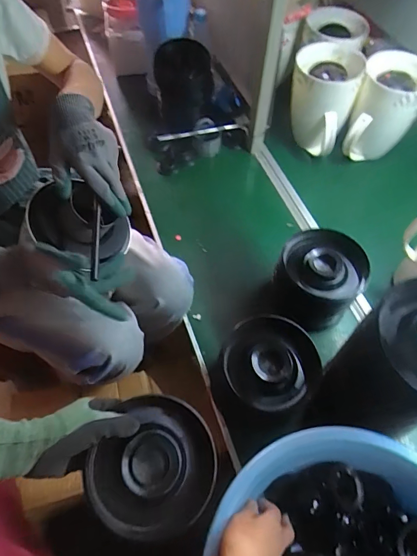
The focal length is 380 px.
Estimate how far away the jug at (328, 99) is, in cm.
95.4
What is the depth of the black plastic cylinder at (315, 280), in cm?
73.2
